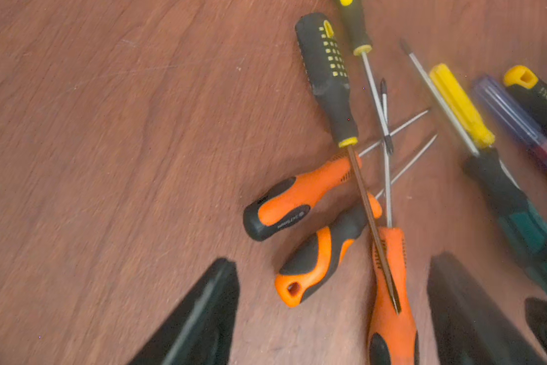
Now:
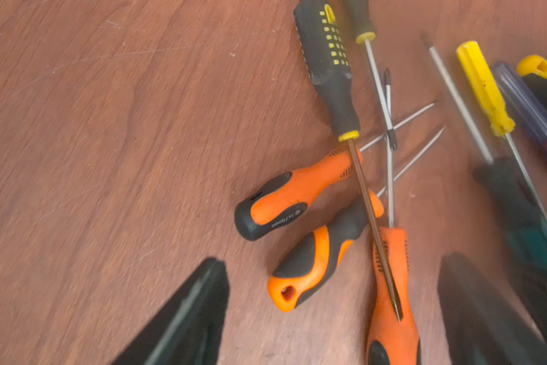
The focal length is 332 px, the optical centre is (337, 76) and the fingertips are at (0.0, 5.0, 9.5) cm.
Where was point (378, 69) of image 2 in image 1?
[374, 79]
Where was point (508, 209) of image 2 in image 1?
[501, 209]
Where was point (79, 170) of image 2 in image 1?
[99, 178]
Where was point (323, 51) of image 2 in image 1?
[322, 64]
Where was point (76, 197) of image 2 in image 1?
[97, 203]
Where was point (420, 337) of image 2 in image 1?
[418, 330]
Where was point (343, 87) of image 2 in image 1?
[342, 97]
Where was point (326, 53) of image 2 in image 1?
[326, 65]
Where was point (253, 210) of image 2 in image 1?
[259, 213]
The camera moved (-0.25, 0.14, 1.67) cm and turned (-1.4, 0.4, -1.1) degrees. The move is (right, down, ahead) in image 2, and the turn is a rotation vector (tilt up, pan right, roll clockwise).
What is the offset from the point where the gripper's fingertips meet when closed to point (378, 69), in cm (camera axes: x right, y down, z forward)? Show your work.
Match in image 1: (374, 79)
Lens distortion: small
Corrected for the turn = (374, 79) rotated by (1.4, -0.4, 1.1) degrees = (372, 72)
Shift in x = 372 − 378 = -6 px, too small to triangulate
Depth ≈ 24.7 cm
Right of the camera = (x − centre x) × depth / focal length = (378 − 337) × 24.7 / 332 = 3.1 cm
Down from the camera = (y − centre y) × depth / focal length = (69 − 76) × 24.7 / 332 = -0.5 cm
Offset = (right, down, depth) − fingertips = (3.1, -0.5, 24.7) − (0.0, 5.0, 9.5) = (3.1, -5.5, 15.2) cm
Is that point where the fingertips would close? no
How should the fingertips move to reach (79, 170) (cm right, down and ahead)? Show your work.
Match in image 1: (99, 178)
Lens distortion: small
Corrected for the turn = (99, 178) rotated by (1.4, -0.4, 1.1) degrees = (95, 165)
Shift in x = 95 − 79 = 16 px
Pixels from centre = 95 − 337 = -242 px
Depth = (focal length × move right − pixels from centre × move ahead) / shift = (332 × (-0.25) − (-242) × 1.67) / 16 = (-83 − (-404.14)) / 16 = 321.14 / 16 = 20.1 cm
Right of the camera ≈ -15.6 cm
Down from the camera ≈ 5.3 cm
Offset = (right, down, depth) − fingertips = (-15.6, 5.3, 20.1) − (0.0, 5.0, 9.5) = (-15.6, 0.3, 10.6) cm
Is that point where the fingertips would close? no
